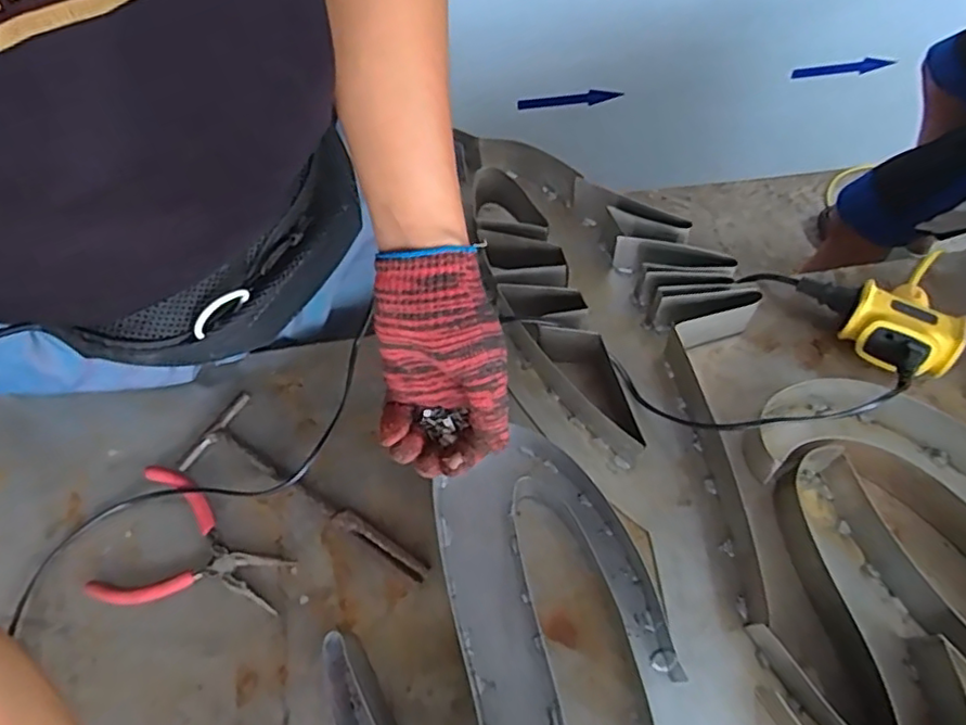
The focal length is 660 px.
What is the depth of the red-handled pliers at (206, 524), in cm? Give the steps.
Edges: (84, 591), (295, 564)
Actual size across the line of sight ≈ 16.4 cm
Apparent size = √((295 - 84)² + (591 - 564)²) = 213 px
Distance from the camera = focal length × actual size / apparent size = 660 × 16.4 / 213 = 50.8 cm
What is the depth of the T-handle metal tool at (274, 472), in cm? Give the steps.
Edges: (183, 454), (429, 570)
Actual size across the line of sight ≈ 21.7 cm
Apparent size = √((429 - 183)² + (570 - 454)²) = 272 px
Distance from the camera = focal length × actual size / apparent size = 660 × 21.7 / 272 = 52.7 cm
